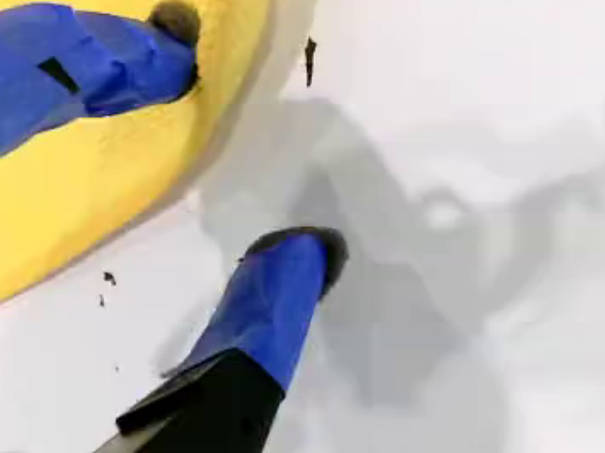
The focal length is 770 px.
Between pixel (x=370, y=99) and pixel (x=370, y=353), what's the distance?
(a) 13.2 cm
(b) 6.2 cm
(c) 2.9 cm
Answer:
(b)
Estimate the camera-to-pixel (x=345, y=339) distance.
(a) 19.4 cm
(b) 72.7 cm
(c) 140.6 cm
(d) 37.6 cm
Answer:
(a)
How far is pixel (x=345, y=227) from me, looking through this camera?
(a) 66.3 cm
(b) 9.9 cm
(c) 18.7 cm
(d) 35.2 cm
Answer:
(c)
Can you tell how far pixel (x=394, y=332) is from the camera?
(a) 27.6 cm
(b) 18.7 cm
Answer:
(b)
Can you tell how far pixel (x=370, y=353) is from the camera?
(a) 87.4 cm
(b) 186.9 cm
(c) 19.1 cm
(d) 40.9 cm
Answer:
(c)
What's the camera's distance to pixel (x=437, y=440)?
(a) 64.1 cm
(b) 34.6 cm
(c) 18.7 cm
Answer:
(c)
